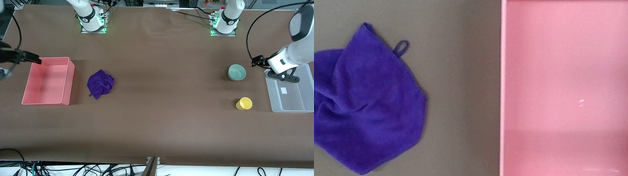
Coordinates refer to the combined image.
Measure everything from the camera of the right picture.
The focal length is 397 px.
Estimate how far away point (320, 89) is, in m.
0.524
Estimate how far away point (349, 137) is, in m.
0.568
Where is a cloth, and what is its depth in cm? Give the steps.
Position in the image: (358, 97)
Edge pixels: (328, 50), (392, 159)
Size in pixels = √((392 - 328)² + (159 - 50)²) = 126 px
True size ≈ 17.8 cm
Distance from the camera = focal length × true size / size in pixels = 397 × 17.8 / 126 = 56.1 cm
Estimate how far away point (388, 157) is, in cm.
59.0
